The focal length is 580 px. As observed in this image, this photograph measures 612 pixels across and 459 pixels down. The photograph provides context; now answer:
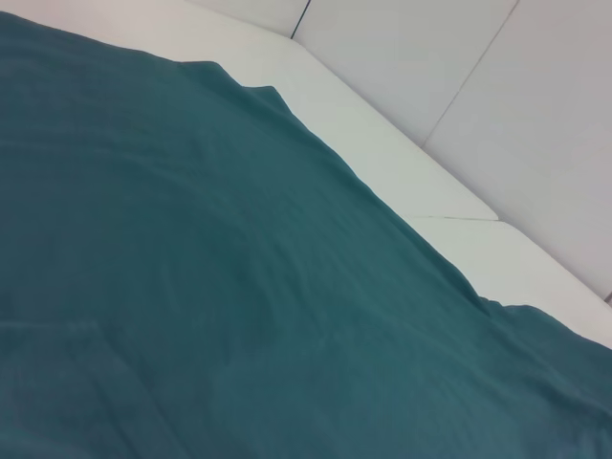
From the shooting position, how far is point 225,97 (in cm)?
67.5

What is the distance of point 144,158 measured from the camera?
18.73 inches

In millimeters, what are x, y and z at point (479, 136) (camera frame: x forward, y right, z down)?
(914, 281, -152)

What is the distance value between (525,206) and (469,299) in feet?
1.23

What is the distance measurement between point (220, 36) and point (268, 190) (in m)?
0.45

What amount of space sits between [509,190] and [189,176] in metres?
0.57

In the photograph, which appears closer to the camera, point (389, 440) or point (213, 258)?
point (389, 440)

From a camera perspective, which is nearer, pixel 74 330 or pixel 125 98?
pixel 74 330

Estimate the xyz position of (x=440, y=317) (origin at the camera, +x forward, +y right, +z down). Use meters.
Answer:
(0.503, 0.121, 0.073)

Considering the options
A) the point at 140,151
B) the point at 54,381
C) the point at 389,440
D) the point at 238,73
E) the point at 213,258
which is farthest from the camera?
the point at 238,73

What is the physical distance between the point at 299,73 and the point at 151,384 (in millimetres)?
759

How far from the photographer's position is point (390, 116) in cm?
101.9

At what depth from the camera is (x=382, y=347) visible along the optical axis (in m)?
0.42

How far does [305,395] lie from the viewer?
342 mm

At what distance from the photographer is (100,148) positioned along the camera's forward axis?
454 mm

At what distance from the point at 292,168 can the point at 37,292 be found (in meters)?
0.34

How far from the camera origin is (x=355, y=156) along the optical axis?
2.496 ft

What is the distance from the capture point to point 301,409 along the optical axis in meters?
0.33

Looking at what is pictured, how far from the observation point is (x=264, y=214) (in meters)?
0.50

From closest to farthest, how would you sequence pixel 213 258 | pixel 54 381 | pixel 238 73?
pixel 54 381 < pixel 213 258 < pixel 238 73

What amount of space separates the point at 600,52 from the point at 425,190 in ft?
0.99

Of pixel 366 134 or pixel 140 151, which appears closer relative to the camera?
pixel 140 151

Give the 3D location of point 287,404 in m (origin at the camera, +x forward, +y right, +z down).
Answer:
(0.329, -0.007, 0.096)
